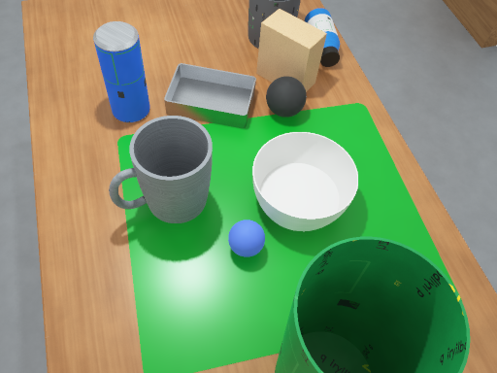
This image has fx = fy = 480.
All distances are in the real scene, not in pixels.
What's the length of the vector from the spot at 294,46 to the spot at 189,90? 6.6 inches
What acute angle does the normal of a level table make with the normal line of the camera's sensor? 34°
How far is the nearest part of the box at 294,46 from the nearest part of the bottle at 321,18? 1.0 inches
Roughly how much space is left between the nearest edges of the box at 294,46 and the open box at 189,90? 1.2 inches
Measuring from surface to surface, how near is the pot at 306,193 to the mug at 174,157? 1.9 inches
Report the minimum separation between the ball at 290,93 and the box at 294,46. 0.3 inches
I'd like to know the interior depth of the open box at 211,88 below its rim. 1.0 inches
